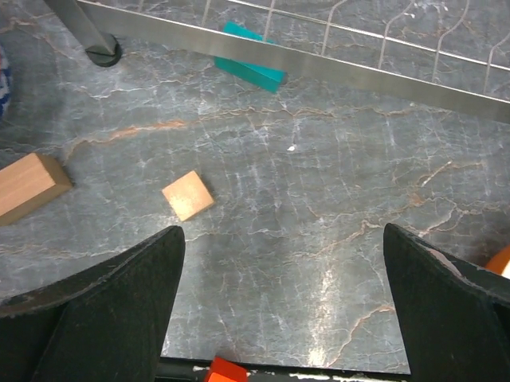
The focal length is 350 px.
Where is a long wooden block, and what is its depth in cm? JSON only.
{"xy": [13, 189], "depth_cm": 20.9}
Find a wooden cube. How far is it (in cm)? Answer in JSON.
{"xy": [188, 195], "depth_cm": 22.3}
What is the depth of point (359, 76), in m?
0.203
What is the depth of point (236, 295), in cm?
24.8
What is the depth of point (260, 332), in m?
0.249
